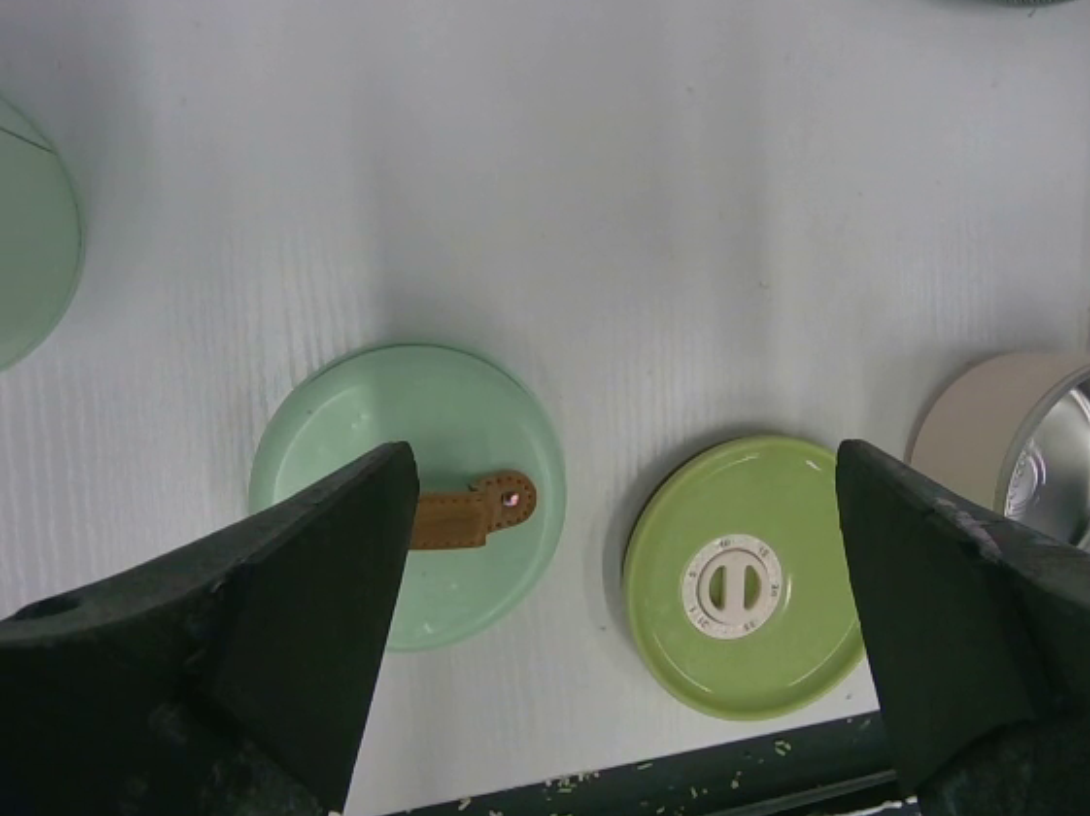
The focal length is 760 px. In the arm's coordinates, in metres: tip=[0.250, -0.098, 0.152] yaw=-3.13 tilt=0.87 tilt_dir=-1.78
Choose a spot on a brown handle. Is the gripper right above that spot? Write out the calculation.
Brown handle: pixel (451, 519)
Spot straight below the gripper: (535, 400)
Offset right in the picture ≈ -0.030 m
Offset up in the picture ≈ -0.036 m
Picture right, in the arm's axes = (cos(yaw), sin(yaw)) = (cos(-3.13), sin(-3.13)) = (-1.000, -0.012)
Picture up, in the arm's axes = (-sin(yaw), cos(yaw)) = (0.012, -1.000)
Move = offset right × picture right + offset up × picture up = -0.030 × (-1.000, -0.012) + (-0.036) × (0.012, -1.000) = (0.030, 0.036) m
New position = tip + move = (0.250, -0.098) + (0.030, 0.036) = (0.280, -0.062) m
Length of the move = √(0.030² + 0.036²) = 0.047 m
Lined up (within 0.02 m)? 0.047 ≥ 0.02, so no
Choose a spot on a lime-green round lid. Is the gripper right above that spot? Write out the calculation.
Lime-green round lid: pixel (741, 603)
Spot straight below the gripper: (535, 400)
Offset right in the picture ≈ 0.081 m
Offset up in the picture ≈ -0.084 m
Picture right, in the arm's axes = (cos(yaw), sin(yaw)) = (cos(-3.13), sin(-3.13)) = (-1.000, -0.012)
Picture up, in the arm's axes = (-sin(yaw), cos(yaw)) = (0.012, -1.000)
Move = offset right × picture right + offset up × picture up = 0.081 × (-1.000, -0.012) + (-0.084) × (0.012, -1.000) = (-0.082, 0.083) m
New position = tip + move = (0.250, -0.098) + (-0.082, 0.083) = (0.168, -0.015) m
Length of the move = √((-0.082)² + 0.083²) = 0.117 m
Lined up (within 0.02 m)? 0.117 ≥ 0.02, so no
